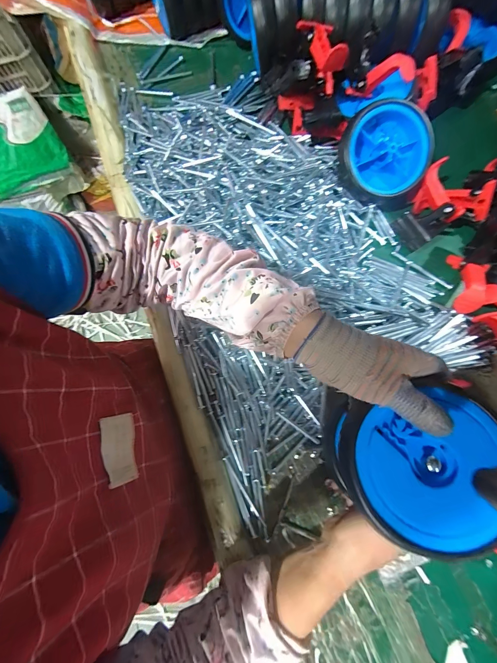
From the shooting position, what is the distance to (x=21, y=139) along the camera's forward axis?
37.30 inches

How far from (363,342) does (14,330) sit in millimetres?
267

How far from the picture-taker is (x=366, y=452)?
234 mm

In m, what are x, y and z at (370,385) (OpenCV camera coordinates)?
(0.093, 0.041, 0.217)

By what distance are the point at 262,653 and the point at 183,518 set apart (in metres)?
0.15

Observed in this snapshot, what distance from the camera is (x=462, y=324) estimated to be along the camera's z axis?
407 mm

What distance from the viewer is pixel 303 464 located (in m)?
0.38

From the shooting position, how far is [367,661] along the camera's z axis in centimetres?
32.6

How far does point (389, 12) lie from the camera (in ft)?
1.42

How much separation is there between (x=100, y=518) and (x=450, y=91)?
0.77 meters

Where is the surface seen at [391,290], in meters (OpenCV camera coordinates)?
(0.211, -0.060, 0.420)

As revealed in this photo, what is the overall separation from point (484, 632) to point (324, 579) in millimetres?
237

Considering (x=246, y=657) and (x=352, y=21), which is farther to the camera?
(x=352, y=21)

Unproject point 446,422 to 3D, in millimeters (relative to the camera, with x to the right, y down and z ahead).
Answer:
(148, 68, 213)

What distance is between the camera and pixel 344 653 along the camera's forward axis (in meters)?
0.33

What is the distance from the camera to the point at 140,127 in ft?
1.68

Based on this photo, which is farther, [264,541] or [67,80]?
[67,80]

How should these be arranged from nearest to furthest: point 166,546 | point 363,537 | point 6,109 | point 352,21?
1. point 363,537
2. point 166,546
3. point 352,21
4. point 6,109

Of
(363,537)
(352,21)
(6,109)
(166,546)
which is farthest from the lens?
(6,109)

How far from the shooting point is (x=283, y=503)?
372 mm

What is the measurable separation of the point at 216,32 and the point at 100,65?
239 millimetres

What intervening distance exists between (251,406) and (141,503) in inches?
6.61

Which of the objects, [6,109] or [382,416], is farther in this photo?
[6,109]
